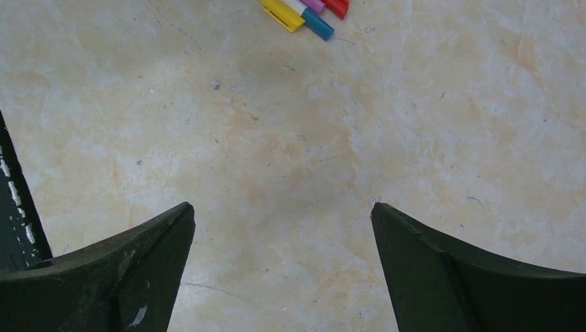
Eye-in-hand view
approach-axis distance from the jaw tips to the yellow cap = 180 millimetres
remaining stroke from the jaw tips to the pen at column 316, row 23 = 177 millimetres
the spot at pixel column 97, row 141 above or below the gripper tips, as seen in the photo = above
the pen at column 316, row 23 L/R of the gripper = right
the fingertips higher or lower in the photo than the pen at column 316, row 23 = lower
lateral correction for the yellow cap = 7 millimetres to the left
